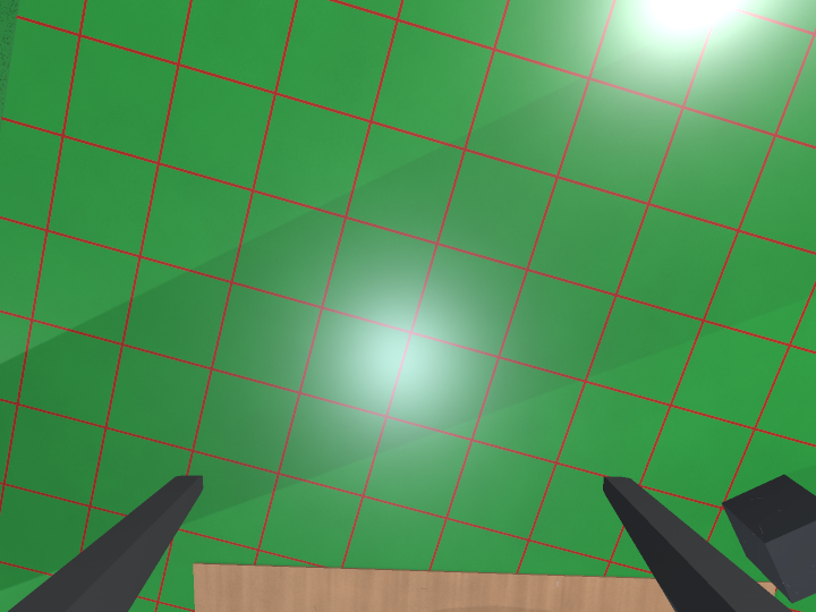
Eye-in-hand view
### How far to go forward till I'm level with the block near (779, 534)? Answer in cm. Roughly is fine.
5 centimeters

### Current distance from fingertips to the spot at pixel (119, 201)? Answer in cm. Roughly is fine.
15 centimeters

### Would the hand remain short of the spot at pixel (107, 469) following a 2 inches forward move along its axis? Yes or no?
yes

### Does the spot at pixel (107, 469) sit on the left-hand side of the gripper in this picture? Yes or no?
yes

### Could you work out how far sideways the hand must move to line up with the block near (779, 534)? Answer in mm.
right: 138 millimeters

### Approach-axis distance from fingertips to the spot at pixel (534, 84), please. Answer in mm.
78 millimeters

